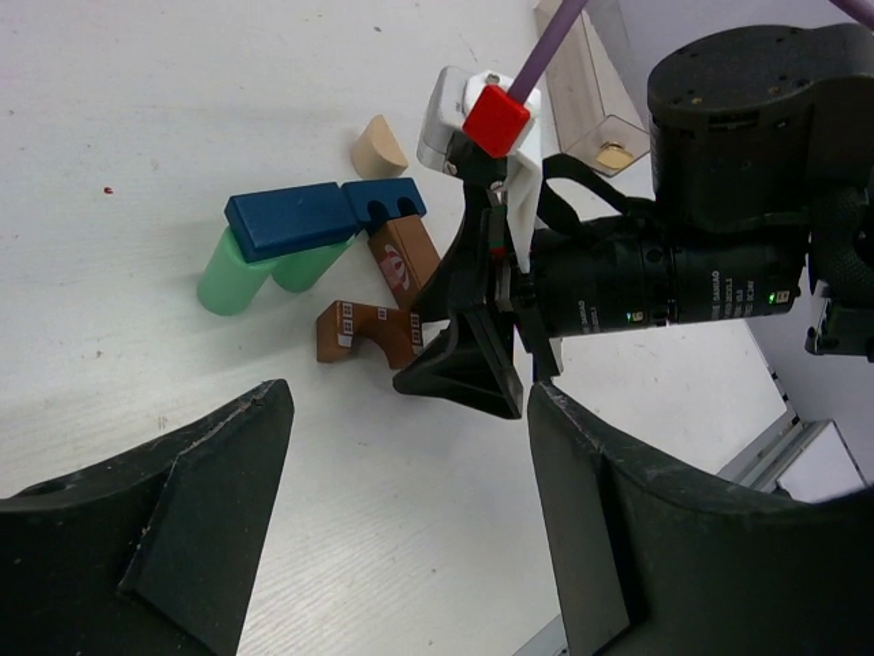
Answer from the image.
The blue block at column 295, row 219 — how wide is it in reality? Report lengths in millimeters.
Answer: 32 millimeters
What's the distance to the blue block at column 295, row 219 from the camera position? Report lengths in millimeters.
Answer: 262 millimeters
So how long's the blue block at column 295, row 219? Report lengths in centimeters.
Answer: 6.2 centimeters
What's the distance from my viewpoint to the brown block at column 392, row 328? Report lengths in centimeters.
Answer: 33.5 centimeters
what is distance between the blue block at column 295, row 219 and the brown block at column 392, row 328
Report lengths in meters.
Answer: 0.100 meters
